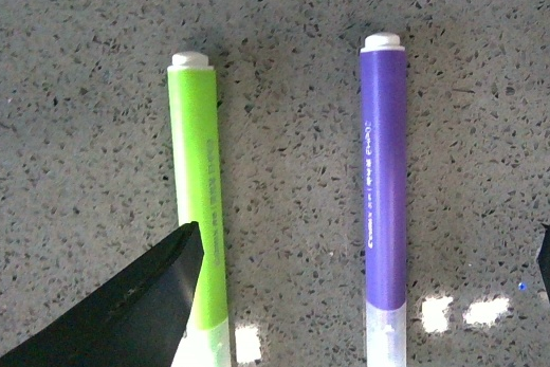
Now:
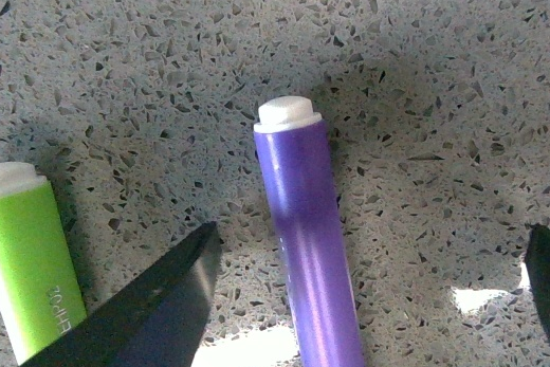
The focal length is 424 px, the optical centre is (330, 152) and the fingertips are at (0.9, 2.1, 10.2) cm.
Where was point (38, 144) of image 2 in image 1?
[208, 45]
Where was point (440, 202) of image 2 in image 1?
[469, 122]
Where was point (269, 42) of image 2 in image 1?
out of view
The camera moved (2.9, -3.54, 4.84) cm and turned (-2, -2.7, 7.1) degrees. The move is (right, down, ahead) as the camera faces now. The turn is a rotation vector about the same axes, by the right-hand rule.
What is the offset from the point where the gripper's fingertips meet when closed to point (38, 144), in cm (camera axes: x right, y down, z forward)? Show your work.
In image 1: (208, 45)
Lens distortion: small
Corrected for the turn = (208, 45) rotated by (2, 2.7, -7.1) degrees = (215, 45)
Shift in x = 215 - 38 = 177 px
Pixels from centre = 215 - 330 = -115 px
Depth = (focal length * move right - pixels from centre * move ahead) / shift = (424 * 2.9 - (-115) * 4.84) / 177 = (1229.6 - (-556.6)) / 177 = 1786.2 / 177 = 10.1 cm
Right of the camera = (x - centre x) * depth / focal length = (38 - 330) * 10.1 / 424 = -7.0 cm
Down from the camera = (y - centre y) * depth / focal length = (144 - 152) * 10.1 / 424 = -0.2 cm
Offset = (right, down, depth) - fingertips = (-7.0, -0.2, 10.1) - (0.9, 2.1, 10.2) = (-7.9, -2.3, -0.1) cm
Between the fingers? no
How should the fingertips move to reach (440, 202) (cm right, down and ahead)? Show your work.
In image 1: (469, 122)
Lens distortion: small
Corrected for the turn = (469, 122) rotated by (2, 2.7, -7.1) degrees = (486, 88)
Shift in y = 88 - 202 = -114 px
Pixels from centre = 88 - 152 = -64 px
Depth = (focal length * move down - pixels from centre * move ahead) / shift = (424 * (-3.54) - (-64) * 4.84) / (-114) = (-1500.96 - (-309.76)) / (-114) = -1191.2 / (-114) = 10.4 cm
Right of the camera = (x - centre x) * depth / focal length = (440 - 330) * 10.4 / 424 = 2.7 cm
Down from the camera = (y - centre y) * depth / focal length = (202 - 152) * 10.4 / 424 = 1.2 cm
Offset = (right, down, depth) - fingertips = (2.7, 1.2, 10.4) - (0.9, 2.1, 10.2) = (1.8, -0.9, 0.2) cm
Between the fingers? maybe
